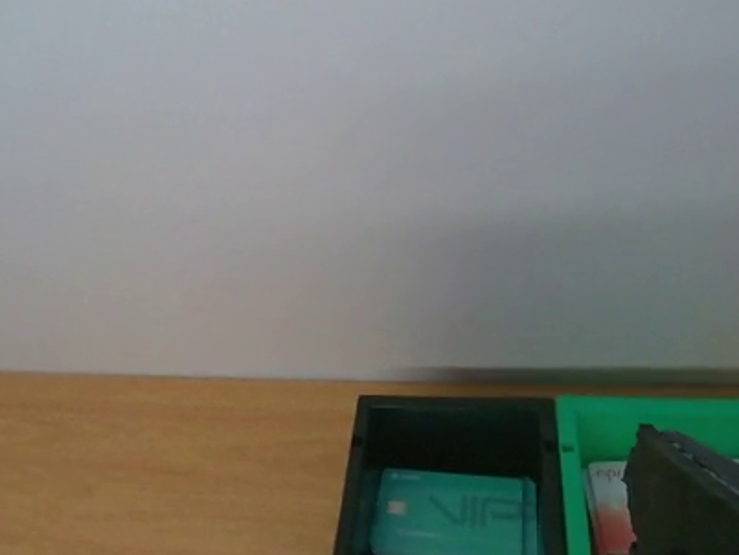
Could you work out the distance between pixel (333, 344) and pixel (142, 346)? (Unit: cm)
Looks like 16.8 cm.
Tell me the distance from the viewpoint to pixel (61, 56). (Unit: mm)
Roughly 416 mm.
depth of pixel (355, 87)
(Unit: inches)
16.0 in, roughly.
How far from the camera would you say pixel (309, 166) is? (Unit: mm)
It's 450 mm away.
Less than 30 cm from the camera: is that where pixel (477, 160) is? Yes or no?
No.
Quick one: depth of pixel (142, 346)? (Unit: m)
0.603 m from the camera.
